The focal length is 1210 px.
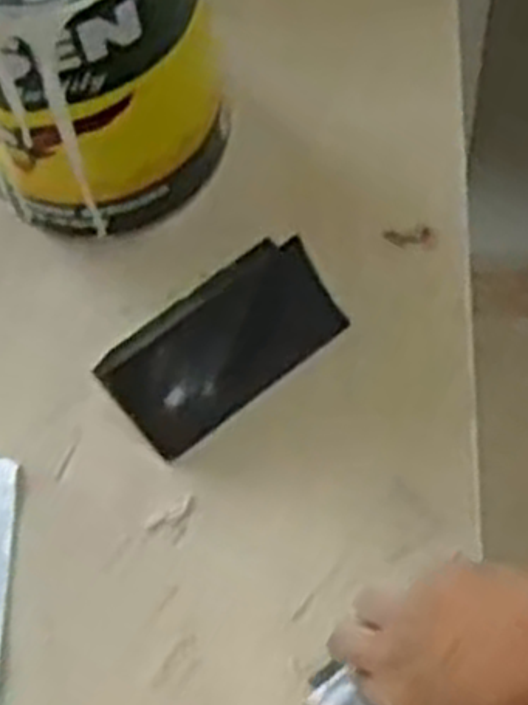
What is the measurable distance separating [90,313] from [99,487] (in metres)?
0.115

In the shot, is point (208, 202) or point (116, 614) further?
point (208, 202)

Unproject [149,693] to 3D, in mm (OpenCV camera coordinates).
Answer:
(-63, 186, 652)

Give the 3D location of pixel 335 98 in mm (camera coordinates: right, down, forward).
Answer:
(47, -167, 817)

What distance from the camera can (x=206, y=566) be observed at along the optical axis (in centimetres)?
68.1

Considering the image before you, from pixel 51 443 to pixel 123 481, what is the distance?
50 mm

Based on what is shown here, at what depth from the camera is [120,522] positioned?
0.698 m

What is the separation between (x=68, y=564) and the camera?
69.2cm

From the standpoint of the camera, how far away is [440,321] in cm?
74.1

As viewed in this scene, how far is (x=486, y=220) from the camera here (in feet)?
4.806

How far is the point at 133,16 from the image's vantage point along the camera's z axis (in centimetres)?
61.9

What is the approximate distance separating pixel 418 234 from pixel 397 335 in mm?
70

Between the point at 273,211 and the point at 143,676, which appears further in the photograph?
the point at 273,211

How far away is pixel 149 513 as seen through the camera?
0.698 metres

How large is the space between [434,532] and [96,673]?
20.4 cm

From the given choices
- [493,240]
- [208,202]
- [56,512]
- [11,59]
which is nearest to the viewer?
[11,59]

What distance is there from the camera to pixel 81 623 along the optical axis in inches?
26.54

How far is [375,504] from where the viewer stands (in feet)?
2.280

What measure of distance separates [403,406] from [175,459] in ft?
0.456

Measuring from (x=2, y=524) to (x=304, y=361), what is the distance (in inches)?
7.97

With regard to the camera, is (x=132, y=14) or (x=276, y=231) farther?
(x=276, y=231)

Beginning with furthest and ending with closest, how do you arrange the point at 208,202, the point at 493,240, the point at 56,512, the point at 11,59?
the point at 493,240 > the point at 208,202 > the point at 56,512 > the point at 11,59

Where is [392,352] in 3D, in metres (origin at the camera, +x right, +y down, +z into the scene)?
(0.078, 0.000, 0.733)
